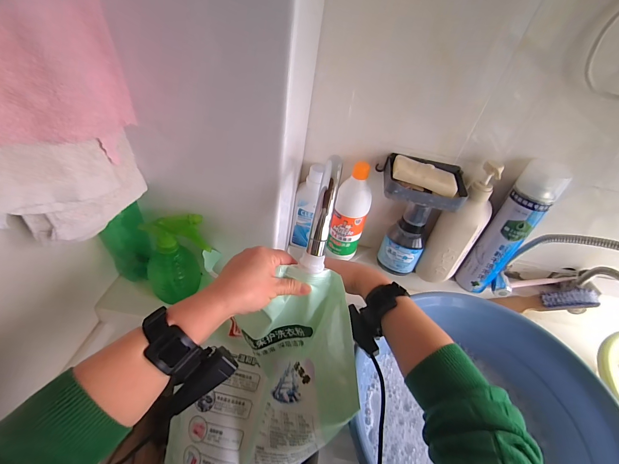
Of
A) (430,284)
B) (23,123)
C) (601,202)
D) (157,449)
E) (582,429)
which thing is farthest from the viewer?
(601,202)

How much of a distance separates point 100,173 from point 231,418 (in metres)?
0.366

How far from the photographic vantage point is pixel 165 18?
0.394 metres

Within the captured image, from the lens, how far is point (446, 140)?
52.7 cm

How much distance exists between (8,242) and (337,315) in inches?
15.01

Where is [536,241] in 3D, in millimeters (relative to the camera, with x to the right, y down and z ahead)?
(420, 18, 582)

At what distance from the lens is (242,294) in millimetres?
323

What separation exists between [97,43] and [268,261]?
0.282 meters

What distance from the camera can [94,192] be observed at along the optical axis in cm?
34.4

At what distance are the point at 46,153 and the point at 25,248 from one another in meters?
0.143

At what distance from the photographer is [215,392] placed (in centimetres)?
46.0

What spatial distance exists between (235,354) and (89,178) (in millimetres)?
320

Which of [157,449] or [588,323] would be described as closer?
[157,449]

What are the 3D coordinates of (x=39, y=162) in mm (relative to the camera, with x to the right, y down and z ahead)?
(-253, -65, 295)

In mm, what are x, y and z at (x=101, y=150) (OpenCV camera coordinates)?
(-224, -88, 340)

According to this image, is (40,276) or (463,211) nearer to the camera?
(40,276)

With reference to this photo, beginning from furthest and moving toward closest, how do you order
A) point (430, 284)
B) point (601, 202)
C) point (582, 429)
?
point (601, 202)
point (430, 284)
point (582, 429)

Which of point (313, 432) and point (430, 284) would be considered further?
point (430, 284)

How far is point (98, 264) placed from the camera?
0.495m

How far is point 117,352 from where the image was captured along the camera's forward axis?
276mm

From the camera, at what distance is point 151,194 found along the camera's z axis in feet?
1.645

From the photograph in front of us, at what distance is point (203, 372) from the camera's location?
1.022 ft

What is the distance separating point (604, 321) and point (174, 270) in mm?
850
